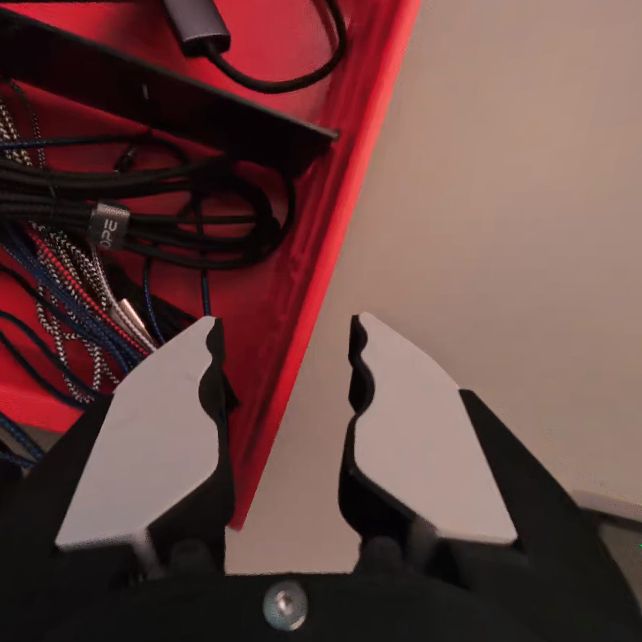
Can you tell how far the black divider located at (x=133, y=86) is from the camera? No need to be exact.

I'd estimate 14 cm.

Which sits closer to the camera, the point at (x=283, y=432) or the red bin located at (x=332, y=232), in this frame?

That's the red bin located at (x=332, y=232).

In the actual world, the point at (x=283, y=432) is how far from the point at (x=95, y=439)? No need to be exact.

16 cm

Guess how far the point at (x=565, y=377) is from the lens. No need to be exact.

About 24 cm from the camera.

Give me the range from the camera to the point at (x=27, y=80). No need to be exact.

The depth is 16 cm.

